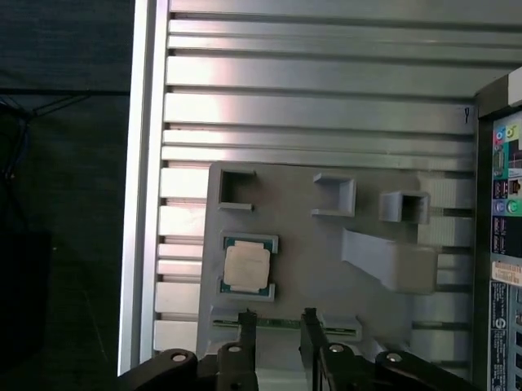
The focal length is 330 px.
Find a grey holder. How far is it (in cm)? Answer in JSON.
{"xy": [400, 207], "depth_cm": 29.3}
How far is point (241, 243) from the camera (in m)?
0.317
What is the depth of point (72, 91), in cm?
105.4
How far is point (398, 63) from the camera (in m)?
0.343
